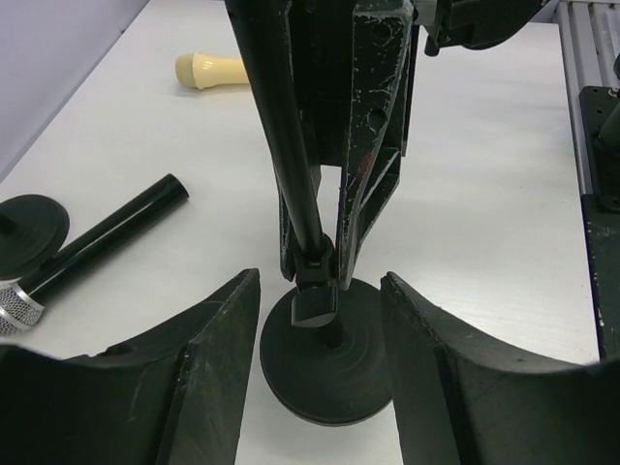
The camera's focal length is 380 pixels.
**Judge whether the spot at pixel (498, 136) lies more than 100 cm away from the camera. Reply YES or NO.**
NO

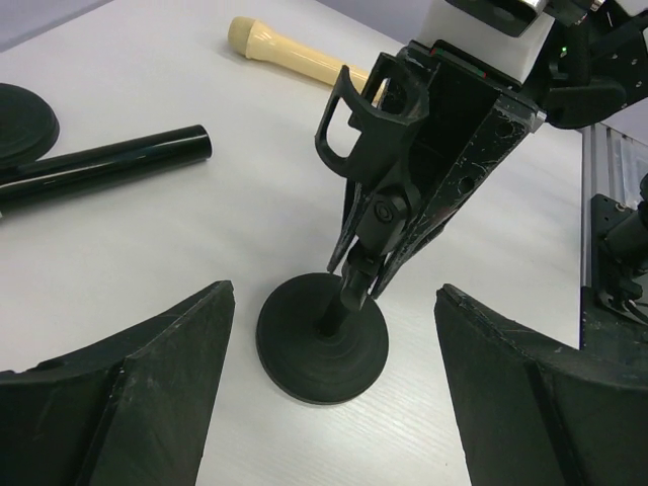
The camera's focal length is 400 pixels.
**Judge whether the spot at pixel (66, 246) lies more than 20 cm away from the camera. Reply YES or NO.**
YES

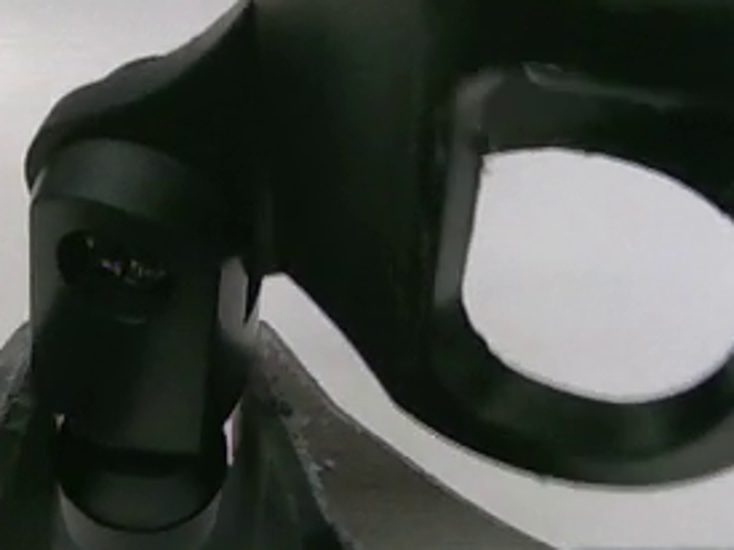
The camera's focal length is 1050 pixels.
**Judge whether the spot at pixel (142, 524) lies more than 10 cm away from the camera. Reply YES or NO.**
YES

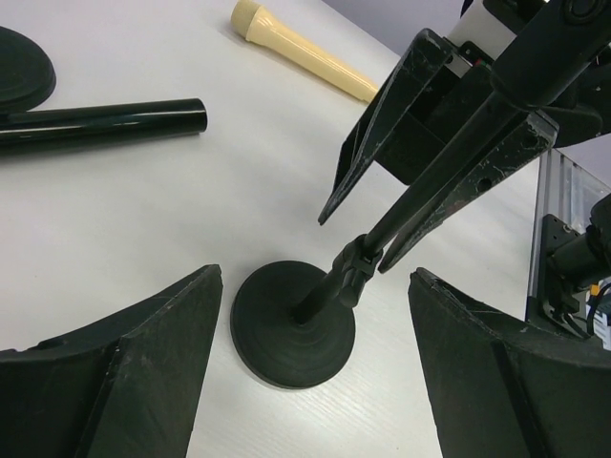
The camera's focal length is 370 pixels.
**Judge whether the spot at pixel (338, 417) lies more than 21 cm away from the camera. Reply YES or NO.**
YES

